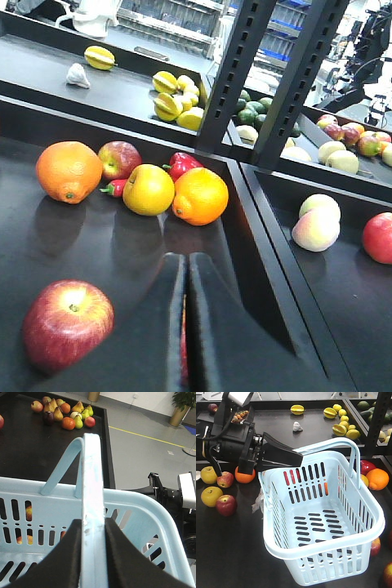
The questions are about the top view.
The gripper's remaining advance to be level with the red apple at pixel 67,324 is 17.5 centimeters.
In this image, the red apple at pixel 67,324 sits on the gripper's left.
